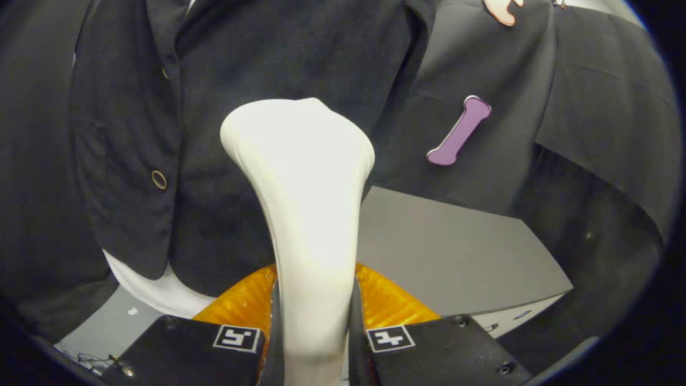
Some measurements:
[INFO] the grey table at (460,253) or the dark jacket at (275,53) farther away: The grey table.
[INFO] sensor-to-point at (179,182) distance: 19.3 cm.
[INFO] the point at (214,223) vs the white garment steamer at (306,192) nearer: The white garment steamer at (306,192).
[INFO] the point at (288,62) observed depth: 16.6 cm.
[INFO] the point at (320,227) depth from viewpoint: 11.7 cm.
